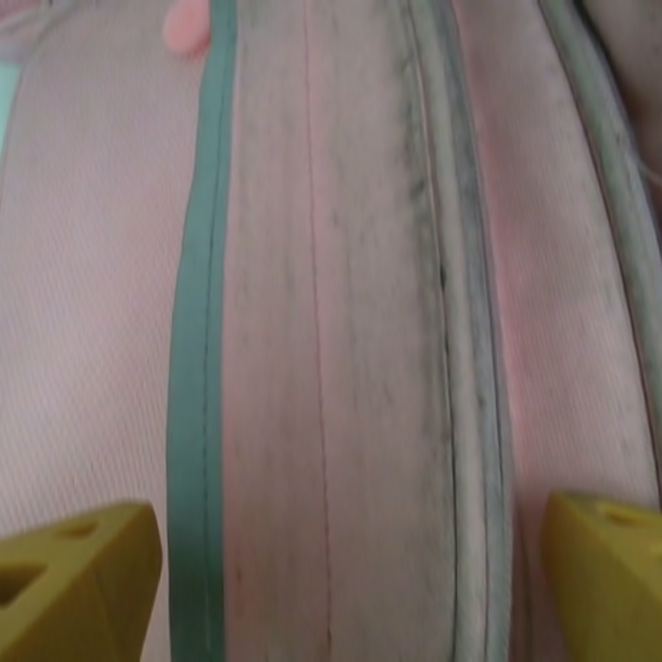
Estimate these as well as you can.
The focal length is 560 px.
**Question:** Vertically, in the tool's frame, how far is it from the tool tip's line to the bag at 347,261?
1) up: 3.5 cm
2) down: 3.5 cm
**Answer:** 1

